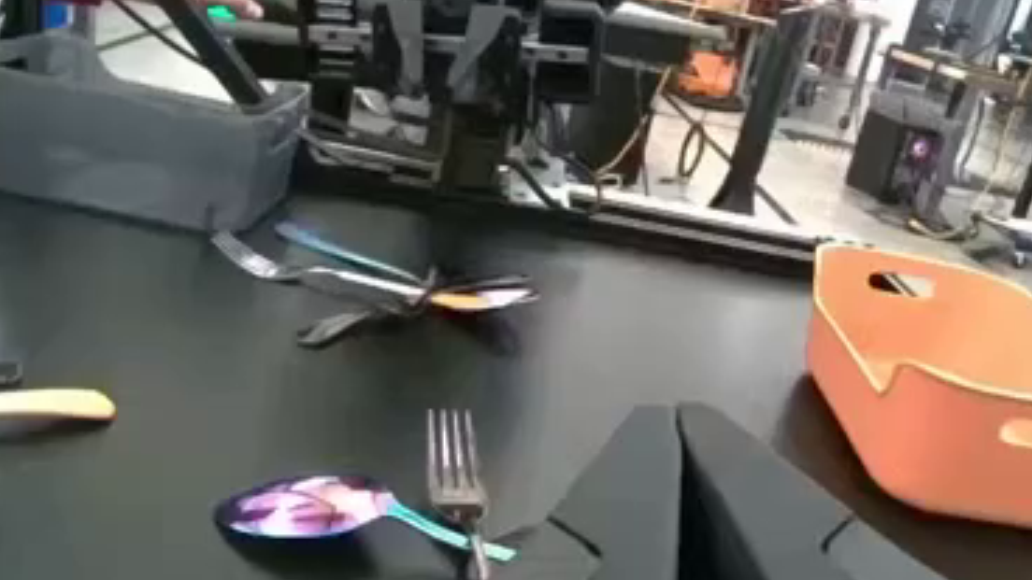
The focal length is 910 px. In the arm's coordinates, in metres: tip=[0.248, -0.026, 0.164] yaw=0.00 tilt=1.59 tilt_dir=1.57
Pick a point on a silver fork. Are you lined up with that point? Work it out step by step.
Silver fork: pixel (458, 491)
Going straight down, the gripper lands: below the picture
Error right in the picture ≈ -0.026 m
Error up in the picture ≈ 0.233 m
Picture right, in the arm's axes = (cos(yaw), sin(yaw)) = (cos(0.00), sin(0.00)) = (1.000, 0.000)
Picture up, in the arm's axes = (-sin(yaw), cos(yaw)) = (0.000, 1.000)
Move = error right × picture right + error up × picture up = -0.026 × (1.000, 0.000) + 0.233 × (0.000, 1.000) = (-0.026, 0.233) m
Goal = tip + move = (0.248, -0.026) + (-0.026, 0.233) = (0.222, 0.207) m
Length of the move = √((-0.026)² + 0.233²) = 0.234 m
Lined up (within 0.02 m)? 0.234 ≥ 0.02, so no
